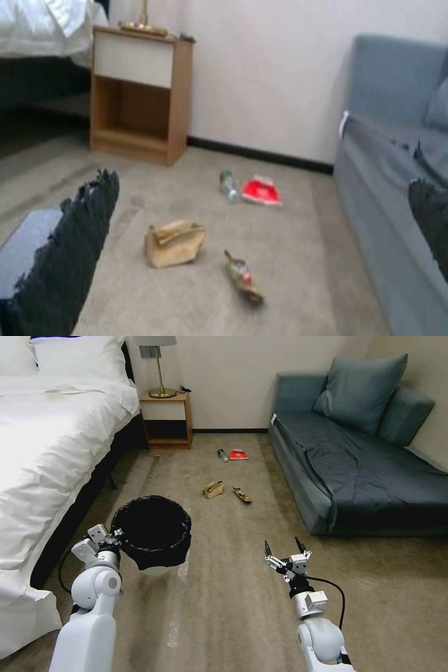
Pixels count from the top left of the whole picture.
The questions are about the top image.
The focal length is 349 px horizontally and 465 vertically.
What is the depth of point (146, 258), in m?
0.949
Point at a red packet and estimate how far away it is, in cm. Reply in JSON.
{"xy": [261, 190], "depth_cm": 143.0}
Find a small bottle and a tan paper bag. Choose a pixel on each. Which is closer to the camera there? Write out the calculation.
Small bottle: pixel (227, 185), depth ≈ 142.5 cm
Tan paper bag: pixel (176, 242), depth ≈ 96.6 cm
Compare the depths: 96.6 < 142.5
Answer: tan paper bag
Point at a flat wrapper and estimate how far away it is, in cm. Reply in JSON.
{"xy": [242, 276], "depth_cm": 92.7}
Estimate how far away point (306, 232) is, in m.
1.252
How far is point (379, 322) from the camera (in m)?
0.860
